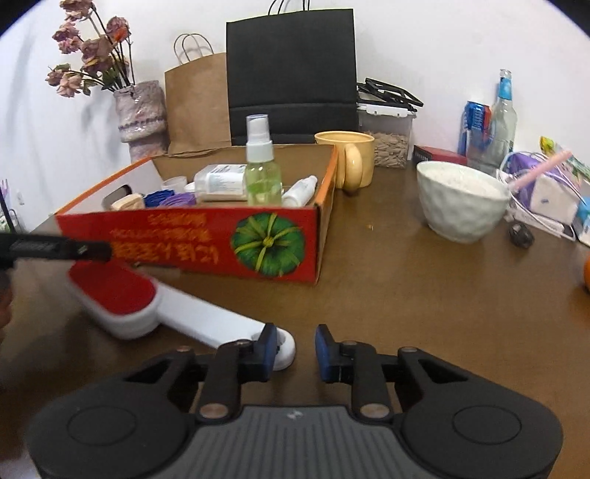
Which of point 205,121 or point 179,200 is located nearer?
point 179,200

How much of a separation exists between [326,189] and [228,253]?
96mm

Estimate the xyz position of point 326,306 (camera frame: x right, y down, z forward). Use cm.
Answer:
(2.3, 3.1, 21.1)

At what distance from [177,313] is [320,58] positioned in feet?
1.574

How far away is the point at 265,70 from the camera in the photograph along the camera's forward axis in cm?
42.8

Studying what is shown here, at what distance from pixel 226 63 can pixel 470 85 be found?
53.3 cm

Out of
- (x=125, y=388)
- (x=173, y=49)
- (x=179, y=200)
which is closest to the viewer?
(x=125, y=388)

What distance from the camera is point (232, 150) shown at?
0.395m

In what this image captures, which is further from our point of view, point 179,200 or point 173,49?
point 173,49

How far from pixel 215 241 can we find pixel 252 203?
51 millimetres

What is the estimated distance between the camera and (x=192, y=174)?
42.6cm

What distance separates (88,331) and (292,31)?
0.553 meters

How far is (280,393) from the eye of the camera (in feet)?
0.501

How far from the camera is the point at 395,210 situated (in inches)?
13.43

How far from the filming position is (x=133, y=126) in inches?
20.74

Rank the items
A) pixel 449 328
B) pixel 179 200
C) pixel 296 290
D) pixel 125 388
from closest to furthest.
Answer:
pixel 125 388 → pixel 449 328 → pixel 296 290 → pixel 179 200

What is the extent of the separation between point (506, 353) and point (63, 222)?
0.467 metres

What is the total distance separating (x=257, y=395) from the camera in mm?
152

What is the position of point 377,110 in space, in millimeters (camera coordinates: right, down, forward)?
(148, -283, 428)

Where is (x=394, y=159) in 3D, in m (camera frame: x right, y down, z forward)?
(0.196, -0.210, 0.492)

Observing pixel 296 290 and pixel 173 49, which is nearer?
pixel 296 290

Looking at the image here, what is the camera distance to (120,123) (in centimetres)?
51.9

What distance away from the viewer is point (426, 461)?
0.122ft
